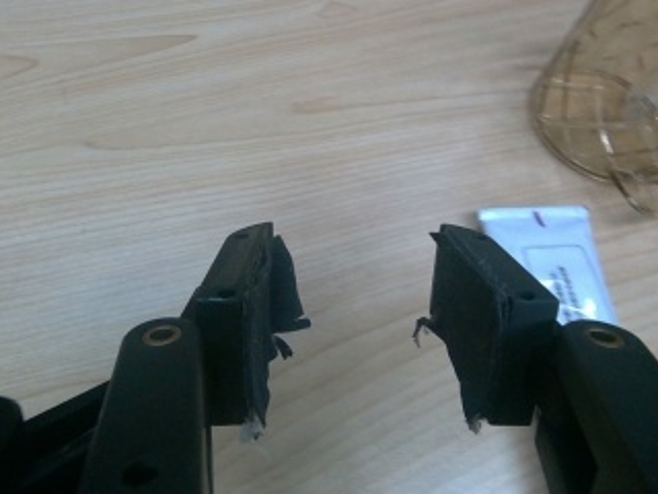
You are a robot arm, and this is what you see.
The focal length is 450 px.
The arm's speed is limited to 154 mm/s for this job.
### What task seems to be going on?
The open gripper seems to be getting ready to pick something up from the table.

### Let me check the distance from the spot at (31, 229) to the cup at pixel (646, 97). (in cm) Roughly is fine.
24 centimeters

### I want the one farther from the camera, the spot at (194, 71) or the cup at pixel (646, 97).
the spot at (194, 71)

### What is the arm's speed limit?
The arm's speed limit is 154 mm/s.

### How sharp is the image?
Slightly blurry and grainy.

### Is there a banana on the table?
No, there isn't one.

